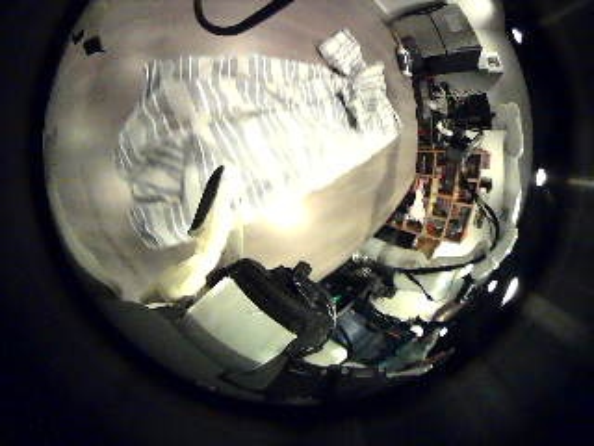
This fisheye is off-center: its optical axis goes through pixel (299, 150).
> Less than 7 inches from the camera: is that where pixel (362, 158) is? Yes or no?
no
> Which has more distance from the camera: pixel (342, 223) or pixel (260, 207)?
pixel (342, 223)
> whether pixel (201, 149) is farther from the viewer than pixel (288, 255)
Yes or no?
no
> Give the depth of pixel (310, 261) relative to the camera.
11.3 inches
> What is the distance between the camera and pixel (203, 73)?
6.2 inches
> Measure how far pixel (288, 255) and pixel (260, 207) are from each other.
5.6 inches
